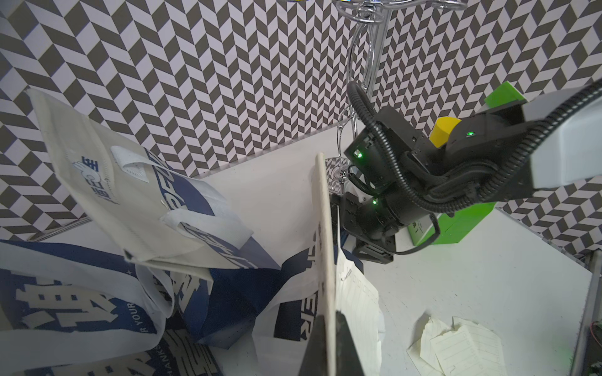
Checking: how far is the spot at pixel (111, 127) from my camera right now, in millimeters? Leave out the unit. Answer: 370
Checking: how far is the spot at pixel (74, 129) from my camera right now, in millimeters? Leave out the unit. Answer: 158
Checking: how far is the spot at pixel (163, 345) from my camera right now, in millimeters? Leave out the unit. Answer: 200
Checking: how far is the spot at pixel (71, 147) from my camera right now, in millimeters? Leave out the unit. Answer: 147
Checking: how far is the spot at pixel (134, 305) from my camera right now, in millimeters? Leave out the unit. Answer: 216
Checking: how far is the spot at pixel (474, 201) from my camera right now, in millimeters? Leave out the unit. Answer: 184
